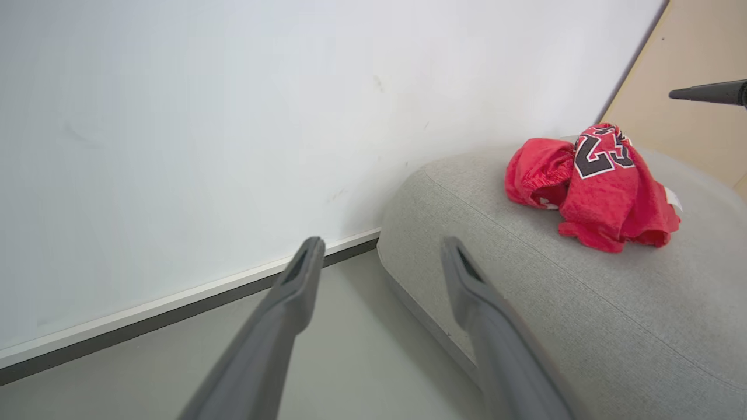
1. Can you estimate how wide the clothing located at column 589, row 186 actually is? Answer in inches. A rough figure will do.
6 in
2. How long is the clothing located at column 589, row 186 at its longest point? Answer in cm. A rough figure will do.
22 cm
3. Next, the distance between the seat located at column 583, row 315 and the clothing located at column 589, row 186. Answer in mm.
161 mm
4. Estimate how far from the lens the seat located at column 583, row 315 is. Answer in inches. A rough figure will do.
13 in
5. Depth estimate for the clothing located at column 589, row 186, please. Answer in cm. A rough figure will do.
36 cm
